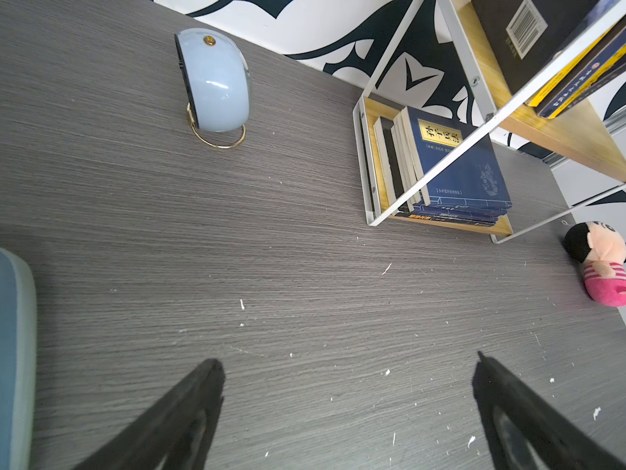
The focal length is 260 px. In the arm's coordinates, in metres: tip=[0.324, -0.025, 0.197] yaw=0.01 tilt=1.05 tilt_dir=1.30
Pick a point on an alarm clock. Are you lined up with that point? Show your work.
Alarm clock: pixel (213, 67)
Where the gripper would land if it went straight down: (256, 384)
Offset right in the picture ≈ -0.092 m
Offset up in the picture ≈ 0.232 m
Picture right, in the arm's axes = (cos(yaw), sin(yaw)) = (cos(0.01), sin(0.01)) = (1.000, 0.010)
Picture up, in the arm's axes = (-sin(yaw), cos(yaw)) = (-0.010, 1.000)
Move = offset right × picture right + offset up × picture up = -0.092 × (1.000, 0.010) + 0.232 × (-0.010, 1.000) = (-0.094, 0.231) m
New position = tip + move = (0.324, -0.025) + (-0.094, 0.231) = (0.230, 0.206) m
Length of the move = √((-0.094)² + 0.231²) = 0.249 m
Lined up (within 0.02 m)? 0.249 ≥ 0.02, so no
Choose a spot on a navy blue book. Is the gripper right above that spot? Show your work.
Navy blue book: pixel (469, 187)
Where the gripper would land if it went straight down: (256, 384)
Offset right in the picture ≈ 0.238 m
Offset up in the picture ≈ 0.222 m
Picture right, in the arm's axes = (cos(yaw), sin(yaw)) = (cos(0.01), sin(0.01)) = (1.000, 0.010)
Picture up, in the arm's axes = (-sin(yaw), cos(yaw)) = (-0.010, 1.000)
Move = offset right × picture right + offset up × picture up = 0.238 × (1.000, 0.010) + 0.222 × (-0.010, 1.000) = (0.236, 0.224) m
New position = tip + move = (0.324, -0.025) + (0.236, 0.224) = (0.560, 0.199) m
Length of the move = √(0.236² + 0.224²) = 0.325 m
Lined up (within 0.02 m)? 0.325 ≥ 0.02, so no
